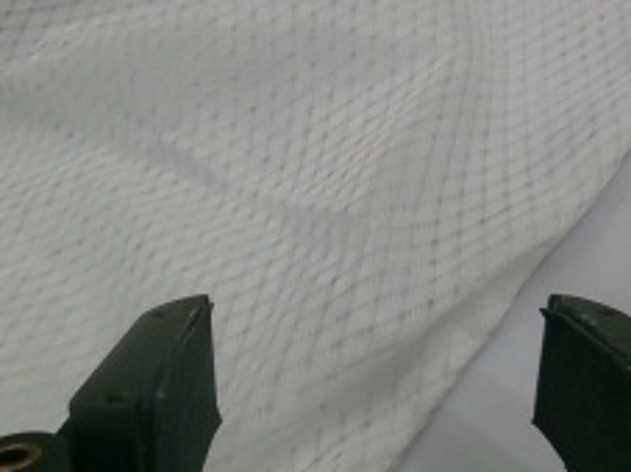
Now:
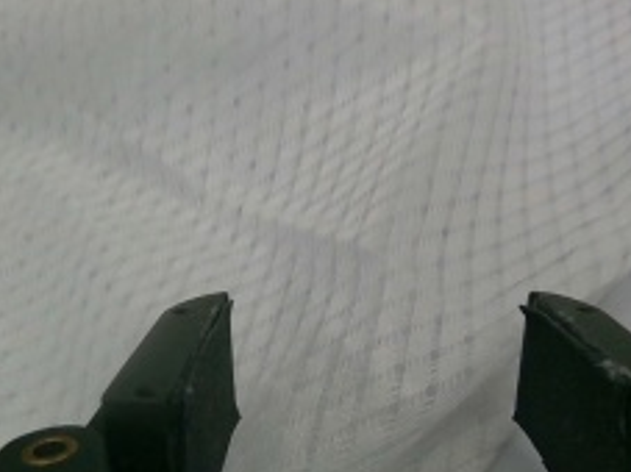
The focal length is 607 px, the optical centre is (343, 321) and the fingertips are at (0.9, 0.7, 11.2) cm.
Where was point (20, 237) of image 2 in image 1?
[79, 220]
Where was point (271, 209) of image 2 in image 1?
[281, 192]
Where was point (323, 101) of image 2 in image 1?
[323, 106]
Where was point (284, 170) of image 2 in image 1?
[292, 162]
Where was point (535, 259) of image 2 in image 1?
[488, 223]
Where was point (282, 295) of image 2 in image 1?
[289, 256]
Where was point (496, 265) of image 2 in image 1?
[458, 228]
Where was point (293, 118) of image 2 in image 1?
[299, 120]
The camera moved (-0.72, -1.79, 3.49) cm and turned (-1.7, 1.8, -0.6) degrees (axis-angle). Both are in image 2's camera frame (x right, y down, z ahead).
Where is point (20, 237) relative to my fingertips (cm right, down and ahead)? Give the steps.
Match in image 1: (79, 220)
Lens distortion: small
Corrected for the turn = (79, 220) rotated by (1.7, -1.8, 0.6) degrees = (56, 197)
Disparity in y = 197 − 237 = -40 px
Pixels from centre = 197 − 321 = -124 px
Depth = (focal length × move down − pixels from centre × move ahead) / disparity = (607 × (-1.79) − (-124) × 3.49) / (-40) = (-1086.53 − (-432.76)) / (-40) = -653.77 / (-40) = 16.3 cm
Right of the camera = (x − centre x) × depth / focal length = (20 − 343) × 16.3 / 607 = -8.7 cm
Down from the camera = (y − centre y) × depth / focal length = (237 − 321) × 16.3 / 607 = -2.3 cm
From the fingertips = (right, down, depth) − fingertips = (-8.7, -2.3, 16.3) − (0.9, 0.7, 11.2) = (-9.6, -3.0, 5.1) cm
Between the fingers? no
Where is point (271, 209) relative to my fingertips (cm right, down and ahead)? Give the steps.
Match in image 1: (281, 192)
Lens distortion: small
Corrected for the turn = (281, 192) rotated by (1.7, -1.8, 0.6) degrees = (263, 172)
Disparity in y = 172 − 209 = -37 px
Pixels from centre = 172 − 321 = -149 px
Depth = (focal length × move down − pixels from centre × move ahead) / disparity = (607 × (-1.79) − (-149) × 3.49) / (-37) = (-1086.53 − (-520.01)) / (-37) = -566.52 / (-37) = 15.3 cm
Right of the camera = (x − centre x) × depth / focal length = (271 − 343) × 15.3 / 607 = -1.8 cm
Down from the camera = (y − centre y) × depth / focal length = (209 − 321) × 15.3 / 607 = -2.8 cm
From the fingertips = (right, down, depth) − fingertips = (-1.8, -2.8, 15.3) − (0.9, 0.7, 11.2) = (-2.7, -3.5, 4.1) cm
Between the fingers? no
